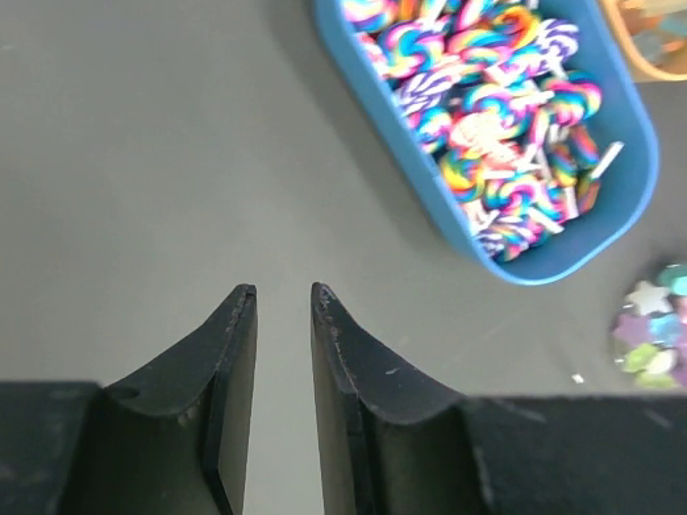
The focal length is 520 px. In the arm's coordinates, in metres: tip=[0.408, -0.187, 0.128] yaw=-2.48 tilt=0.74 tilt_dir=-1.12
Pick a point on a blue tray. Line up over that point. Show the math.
Blue tray: at (621, 119)
Spot straight below the gripper: (244, 237)
Offset right in the picture: about 0.177 m
Offset up in the picture: about 0.057 m
Picture right, in the arm's axes = (cos(yaw), sin(yaw)) = (cos(-2.48), sin(-2.48)) = (-0.789, -0.614)
Picture up, in the arm's axes = (-sin(yaw), cos(yaw)) = (0.614, -0.789)
Move = offset right * picture right + offset up * picture up = 0.177 * (-0.789, -0.614) + 0.057 * (0.614, -0.789) = (-0.105, -0.154) m
New position = tip + move = (0.408, -0.187) + (-0.105, -0.154) = (0.303, -0.341) m
Length of the move = sqrt((-0.105)^2 + (-0.154)^2) = 0.186 m
Lined up already (within 0.02 m)? 0.186 >= 0.02, so no
